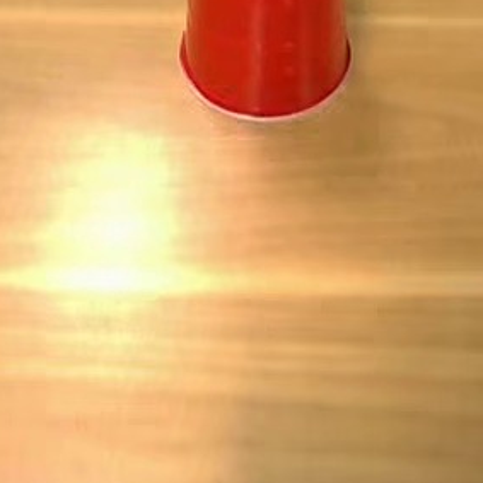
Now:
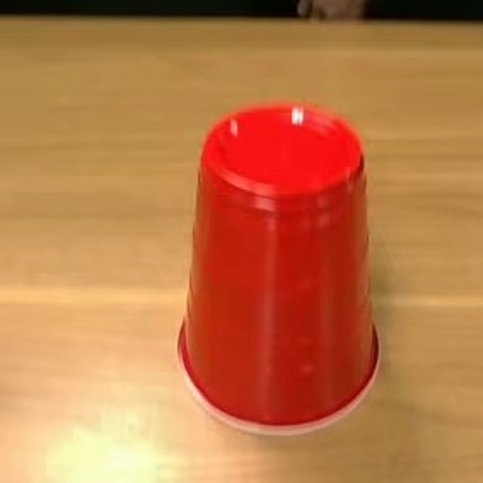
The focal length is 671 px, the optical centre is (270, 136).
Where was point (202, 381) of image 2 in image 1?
[200, 81]
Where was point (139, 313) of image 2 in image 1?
[145, 29]
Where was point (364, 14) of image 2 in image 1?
out of view
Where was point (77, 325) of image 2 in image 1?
[92, 39]
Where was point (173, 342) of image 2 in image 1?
[175, 52]
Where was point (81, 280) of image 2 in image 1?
[91, 3]
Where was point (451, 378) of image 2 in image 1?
[410, 81]
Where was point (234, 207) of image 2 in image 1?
out of view
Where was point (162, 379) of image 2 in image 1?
[169, 82]
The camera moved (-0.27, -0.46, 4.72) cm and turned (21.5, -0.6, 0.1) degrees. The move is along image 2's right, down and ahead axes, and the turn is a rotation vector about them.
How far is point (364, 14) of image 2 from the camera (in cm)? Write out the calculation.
Match in image 1: out of view, so can't triangulate
Depth by eye ≈ 71.4 cm
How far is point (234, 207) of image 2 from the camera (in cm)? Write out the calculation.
Match in image 1: out of view, so can't triangulate
Depth by eye ≈ 24.3 cm
